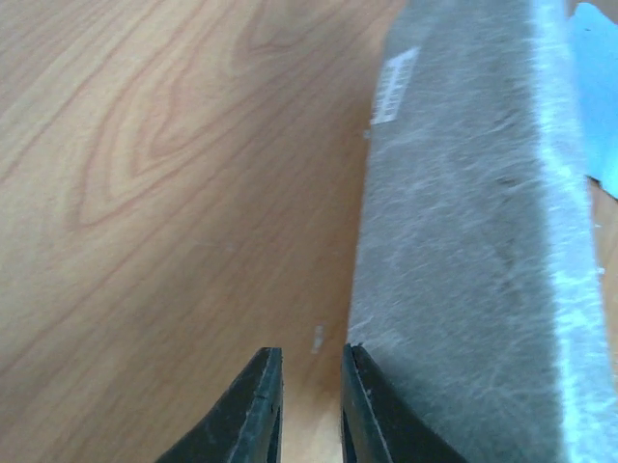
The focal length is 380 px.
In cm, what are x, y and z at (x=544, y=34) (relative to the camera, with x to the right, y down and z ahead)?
(5.4, -4.5, 8.4)

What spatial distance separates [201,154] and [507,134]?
10.2 cm

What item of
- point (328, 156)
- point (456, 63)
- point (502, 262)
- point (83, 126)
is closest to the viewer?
point (502, 262)

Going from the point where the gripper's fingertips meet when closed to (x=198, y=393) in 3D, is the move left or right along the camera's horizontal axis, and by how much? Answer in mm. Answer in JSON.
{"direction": "left", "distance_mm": 35}

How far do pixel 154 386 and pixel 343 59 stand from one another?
15.5 centimetres

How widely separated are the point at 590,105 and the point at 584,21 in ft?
0.231

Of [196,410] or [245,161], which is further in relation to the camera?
[245,161]

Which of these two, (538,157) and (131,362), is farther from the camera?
(131,362)

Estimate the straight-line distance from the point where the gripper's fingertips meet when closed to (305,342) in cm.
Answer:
3.6

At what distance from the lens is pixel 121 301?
0.118 m

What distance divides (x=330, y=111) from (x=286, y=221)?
5.6cm

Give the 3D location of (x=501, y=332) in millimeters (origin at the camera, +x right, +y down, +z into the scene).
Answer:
(35, 18, 67)

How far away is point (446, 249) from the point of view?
3.22 inches

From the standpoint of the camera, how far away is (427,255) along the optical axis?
0.279 ft

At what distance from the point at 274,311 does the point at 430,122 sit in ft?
0.255

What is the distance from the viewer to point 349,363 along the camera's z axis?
3.24 inches

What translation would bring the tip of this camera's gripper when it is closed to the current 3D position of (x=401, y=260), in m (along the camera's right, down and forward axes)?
(0.021, -0.028, -0.006)

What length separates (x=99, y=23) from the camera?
14.5 cm

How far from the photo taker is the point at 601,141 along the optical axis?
211 millimetres

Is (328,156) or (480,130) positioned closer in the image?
(480,130)

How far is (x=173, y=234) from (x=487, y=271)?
0.322 ft

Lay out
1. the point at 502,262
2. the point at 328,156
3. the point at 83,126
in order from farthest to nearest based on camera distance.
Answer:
the point at 328,156 > the point at 83,126 > the point at 502,262

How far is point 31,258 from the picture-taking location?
11.4 centimetres

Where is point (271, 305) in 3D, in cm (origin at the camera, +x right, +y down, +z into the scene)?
(-1.2, 2.5, 13.1)

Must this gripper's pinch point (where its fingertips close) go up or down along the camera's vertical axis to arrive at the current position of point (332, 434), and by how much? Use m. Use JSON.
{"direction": "down", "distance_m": 0.032}

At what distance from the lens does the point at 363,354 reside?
84 mm

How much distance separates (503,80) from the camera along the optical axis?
0.085m
